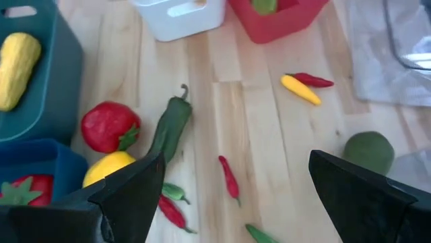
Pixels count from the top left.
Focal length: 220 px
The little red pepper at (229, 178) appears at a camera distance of 28 cm.
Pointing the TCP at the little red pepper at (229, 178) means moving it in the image down.
